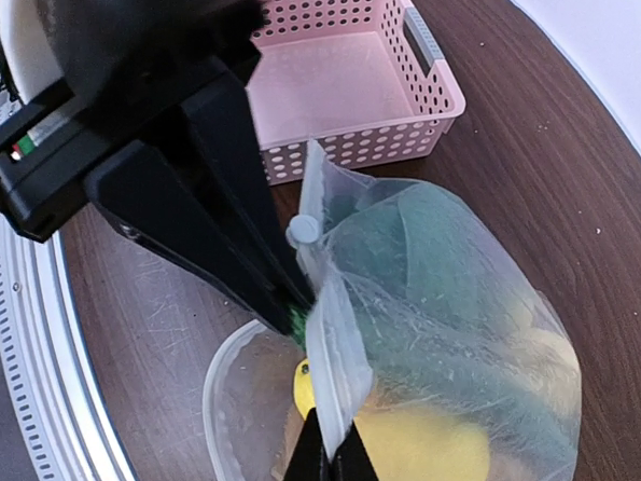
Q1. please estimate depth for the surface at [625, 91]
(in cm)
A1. The surface at [625, 91] sits about 35.4 centimetres away.

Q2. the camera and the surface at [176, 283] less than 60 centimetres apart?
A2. yes

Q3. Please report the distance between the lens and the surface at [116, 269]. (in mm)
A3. Looks like 321 millimetres.

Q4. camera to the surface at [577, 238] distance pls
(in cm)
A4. The surface at [577, 238] sits about 32.4 centimetres away.

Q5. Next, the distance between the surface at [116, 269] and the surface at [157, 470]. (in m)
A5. Looks like 0.196 metres.

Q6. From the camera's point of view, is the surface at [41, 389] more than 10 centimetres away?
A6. yes

